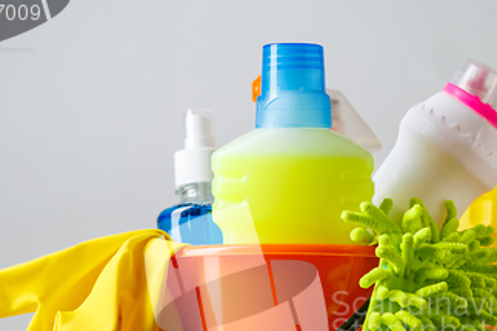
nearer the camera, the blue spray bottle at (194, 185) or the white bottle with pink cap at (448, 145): the white bottle with pink cap
